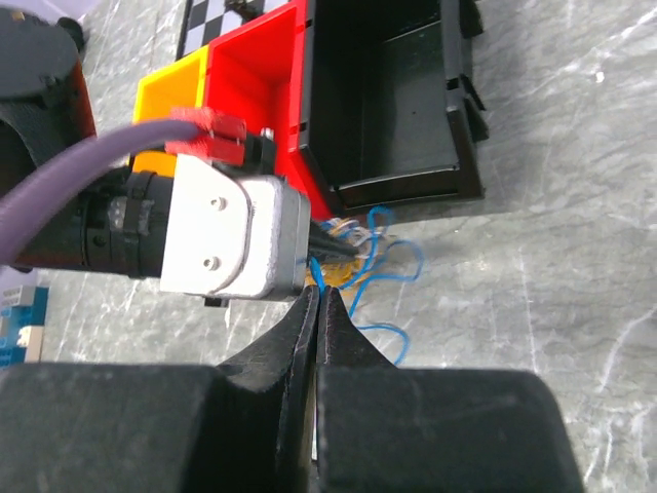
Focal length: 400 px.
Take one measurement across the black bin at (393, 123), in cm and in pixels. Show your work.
Actual size: about 13.2 cm
Edge pixels: (302, 106), (484, 106)
Size in the image = 484 - 302 = 182 px
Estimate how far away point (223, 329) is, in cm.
42.1
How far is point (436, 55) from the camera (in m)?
0.33
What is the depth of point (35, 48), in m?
0.14
